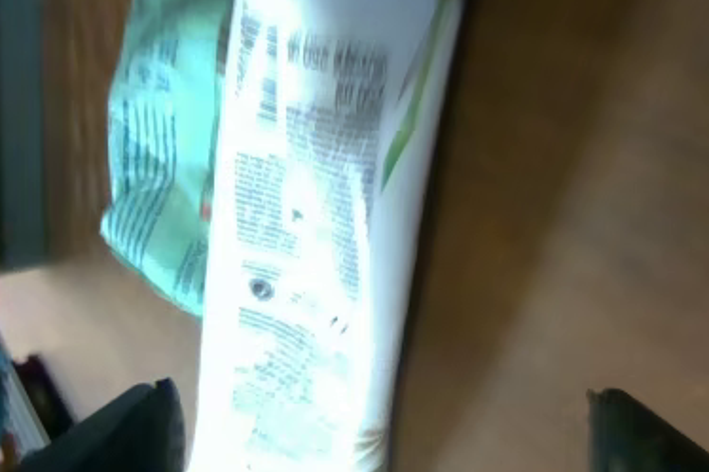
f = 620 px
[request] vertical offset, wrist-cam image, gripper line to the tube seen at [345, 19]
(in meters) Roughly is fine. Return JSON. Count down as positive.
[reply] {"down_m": -0.05}
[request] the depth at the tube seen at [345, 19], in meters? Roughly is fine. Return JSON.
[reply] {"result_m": 0.13}
